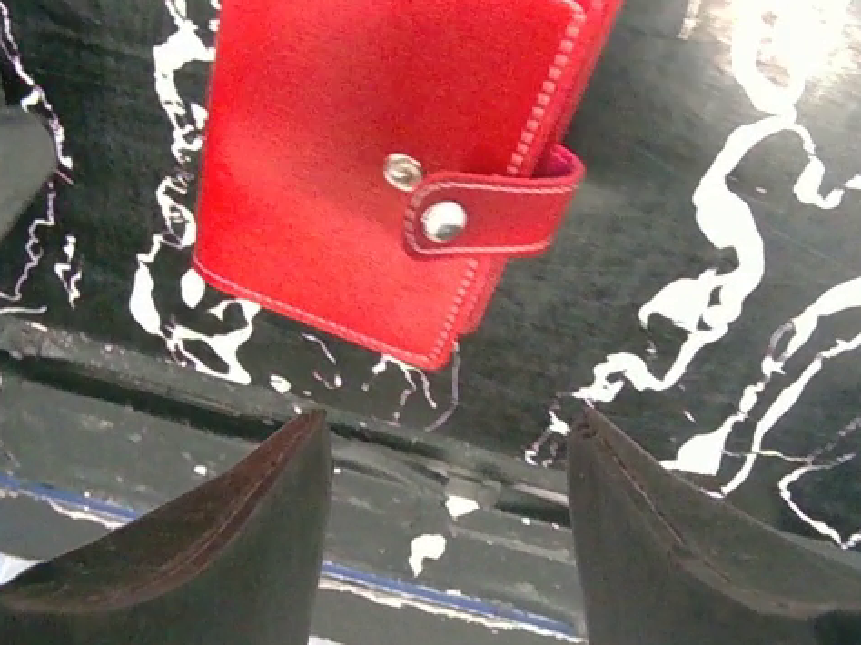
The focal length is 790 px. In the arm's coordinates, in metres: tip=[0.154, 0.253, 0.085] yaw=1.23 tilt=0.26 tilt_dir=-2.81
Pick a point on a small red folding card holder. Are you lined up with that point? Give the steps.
Small red folding card holder: pixel (415, 20)
Going straight down, the gripper lands at: (481, 272)
Gap right in the picture ≈ -0.013 m
Gap up in the picture ≈ 0.059 m
Picture right, in the arm's axes = (cos(yaw), sin(yaw)) = (cos(1.23), sin(1.23)) = (0.334, 0.942)
Picture up, in the arm's axes = (-sin(yaw), cos(yaw)) = (-0.942, 0.334)
Move = gap right × picture right + gap up × picture up = -0.013 × (0.334, 0.942) + 0.059 × (-0.942, 0.334) = (-0.060, 0.007) m
Target = tip + move = (0.154, 0.253) + (-0.060, 0.007) = (0.094, 0.260) m
Length of the move = √((-0.060)² + 0.007²) = 0.060 m
Lined up (within 0.02 m)? 0.060 ≥ 0.02, so no
